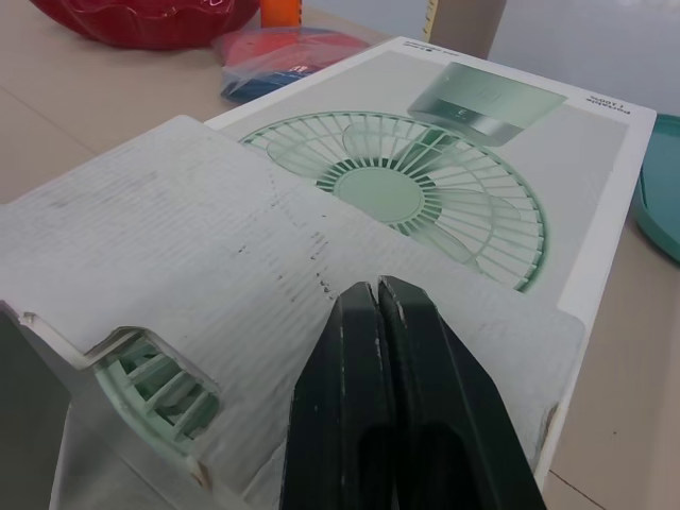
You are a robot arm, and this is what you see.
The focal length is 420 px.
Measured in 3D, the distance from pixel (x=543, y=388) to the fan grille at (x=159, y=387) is 8 centimetres.
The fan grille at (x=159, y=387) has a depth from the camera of 9 centimetres.
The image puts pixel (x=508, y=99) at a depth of 19 centimetres.
